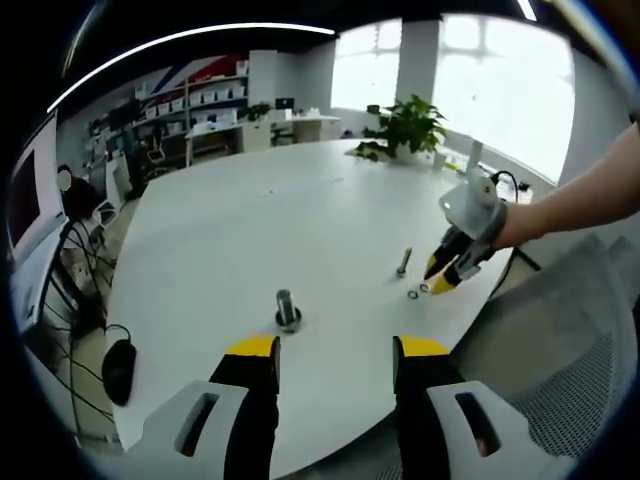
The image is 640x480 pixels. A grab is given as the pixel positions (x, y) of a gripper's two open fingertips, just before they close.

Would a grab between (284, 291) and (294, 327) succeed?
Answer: Yes

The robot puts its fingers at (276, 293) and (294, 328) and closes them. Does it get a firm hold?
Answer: Yes

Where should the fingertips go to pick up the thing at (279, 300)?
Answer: [[266, 308], [307, 313]]

